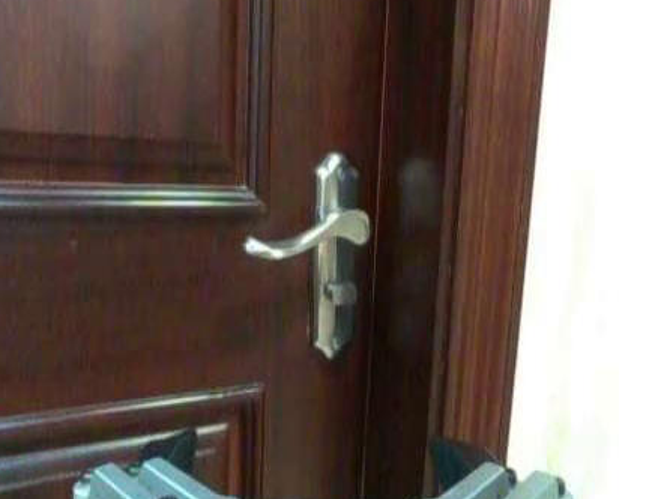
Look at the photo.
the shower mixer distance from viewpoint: not in this picture
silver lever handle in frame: true
